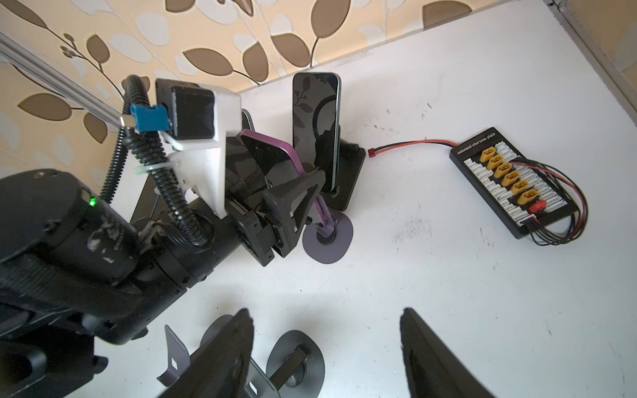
**Question:** Relative move from jaws to the purple phone in cm? Answer in JSON. Use signs: + is right and up and forward.
**Answer:** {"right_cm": -4.9, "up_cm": 2.6, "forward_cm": 14.1}

**Question:** is the black charging board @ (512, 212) on the gripper's right side
Answer in JSON.
**Answer:** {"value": true}

**Question:** Could you estimate how far the black phone stand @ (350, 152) is from the fingertips of the gripper in cm? Answer in JSON.
**Answer:** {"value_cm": 32.9}

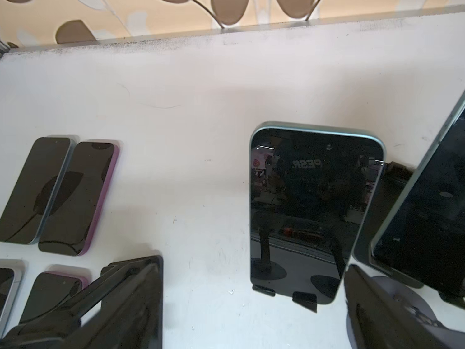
**Question:** is the phone @ (69, 226) on the gripper's right side
Answer in JSON.
**Answer:** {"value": false}

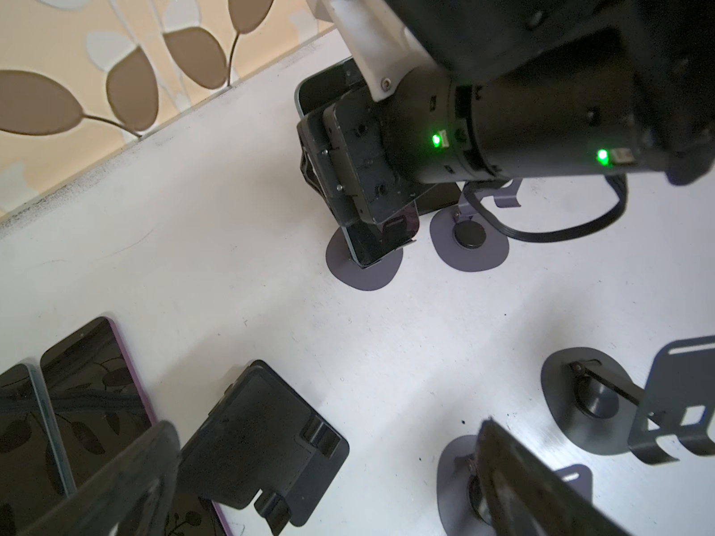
**Question:** is the black holder @ (610, 416) on the gripper's right side
Answer in JSON.
**Answer:** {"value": true}

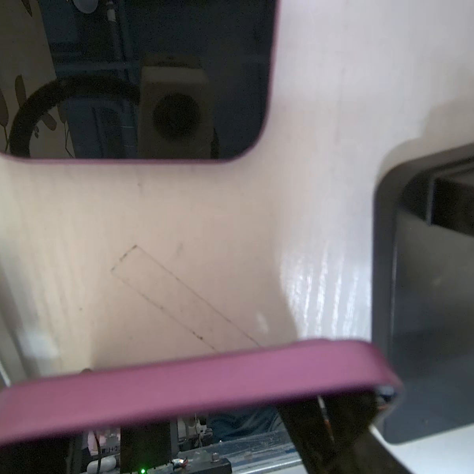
**Question:** is the purple phone on the gripper's right side
Answer in JSON.
**Answer:** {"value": true}

